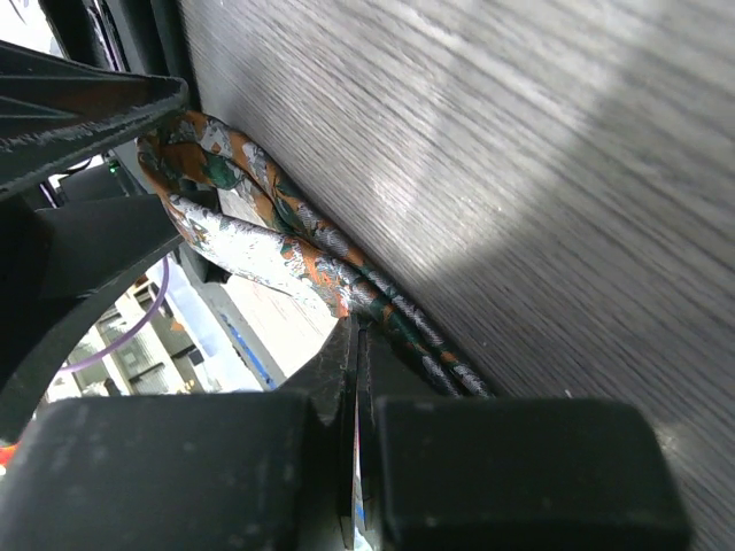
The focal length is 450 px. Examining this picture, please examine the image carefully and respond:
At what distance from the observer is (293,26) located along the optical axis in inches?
4.45

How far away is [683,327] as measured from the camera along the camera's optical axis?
2.65 inches

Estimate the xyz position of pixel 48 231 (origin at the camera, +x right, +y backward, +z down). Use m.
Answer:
(-0.137, -0.190, -0.019)

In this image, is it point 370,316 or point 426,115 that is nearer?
point 426,115

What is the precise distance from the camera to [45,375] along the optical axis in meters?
0.169

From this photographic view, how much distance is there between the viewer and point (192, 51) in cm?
17.5

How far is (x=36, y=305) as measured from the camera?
16.8 centimetres

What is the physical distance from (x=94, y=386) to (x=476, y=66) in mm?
4338

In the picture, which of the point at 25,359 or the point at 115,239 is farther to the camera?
the point at 115,239

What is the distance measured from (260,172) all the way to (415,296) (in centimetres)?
7.8

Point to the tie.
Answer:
(276, 257)

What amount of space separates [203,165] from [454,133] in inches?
4.99

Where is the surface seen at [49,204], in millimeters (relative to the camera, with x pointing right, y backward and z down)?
(-303, -422, -67)

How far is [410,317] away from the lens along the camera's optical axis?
0.416 feet

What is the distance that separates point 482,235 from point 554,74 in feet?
0.116

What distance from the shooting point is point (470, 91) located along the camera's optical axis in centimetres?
7.9

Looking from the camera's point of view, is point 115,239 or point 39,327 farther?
point 115,239

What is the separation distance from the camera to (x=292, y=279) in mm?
151
